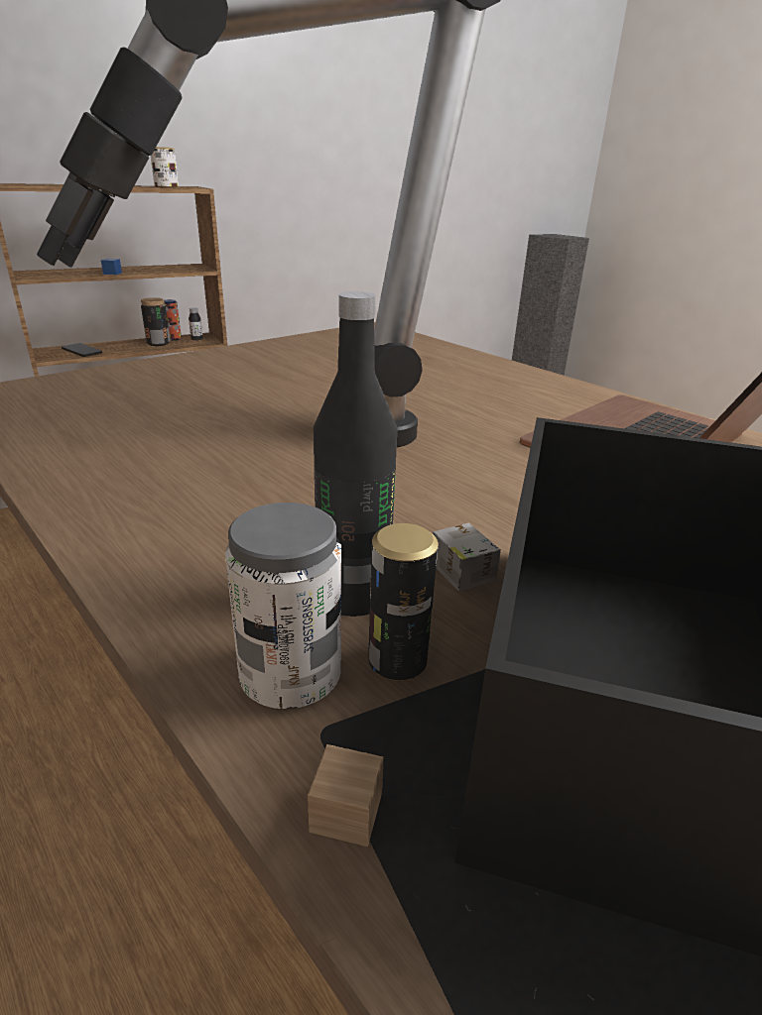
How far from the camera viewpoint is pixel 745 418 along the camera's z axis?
0.92 meters

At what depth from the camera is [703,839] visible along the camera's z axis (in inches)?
12.70

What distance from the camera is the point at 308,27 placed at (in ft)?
2.32

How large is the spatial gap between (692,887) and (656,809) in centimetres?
6.4

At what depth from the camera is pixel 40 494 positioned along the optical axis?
0.80 metres

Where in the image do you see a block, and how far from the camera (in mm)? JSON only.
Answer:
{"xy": [345, 795], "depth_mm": 389}

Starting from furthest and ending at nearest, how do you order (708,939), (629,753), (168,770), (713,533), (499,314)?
1. (499,314)
2. (168,770)
3. (713,533)
4. (708,939)
5. (629,753)

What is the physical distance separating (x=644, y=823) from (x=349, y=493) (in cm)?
32.6

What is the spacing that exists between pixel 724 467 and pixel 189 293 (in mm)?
2449

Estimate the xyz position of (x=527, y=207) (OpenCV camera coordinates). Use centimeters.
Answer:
(77.3, -158.6, 321.9)

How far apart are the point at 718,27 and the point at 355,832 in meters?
3.55

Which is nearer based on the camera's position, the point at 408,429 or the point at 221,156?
the point at 408,429

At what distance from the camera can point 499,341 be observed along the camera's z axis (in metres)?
3.53

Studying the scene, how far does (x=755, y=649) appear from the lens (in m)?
0.58

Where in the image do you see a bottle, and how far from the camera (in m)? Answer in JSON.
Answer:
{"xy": [355, 451], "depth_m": 0.519}

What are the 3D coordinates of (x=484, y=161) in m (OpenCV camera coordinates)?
(0.507, -1.696, 2.979)

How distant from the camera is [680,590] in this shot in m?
0.66

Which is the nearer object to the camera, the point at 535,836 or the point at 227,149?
the point at 535,836

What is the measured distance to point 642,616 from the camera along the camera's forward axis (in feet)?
2.02
